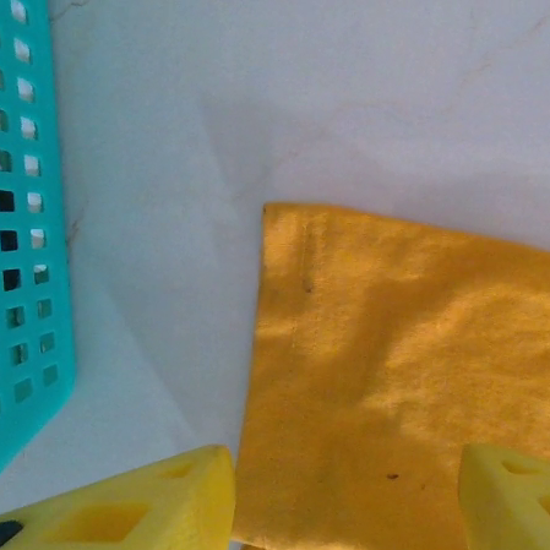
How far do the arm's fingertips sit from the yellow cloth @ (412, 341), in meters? 0.053 meters
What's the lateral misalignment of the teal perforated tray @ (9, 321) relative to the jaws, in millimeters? left by 95 millimeters
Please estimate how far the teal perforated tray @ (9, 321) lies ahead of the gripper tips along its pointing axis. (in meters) 0.048 meters
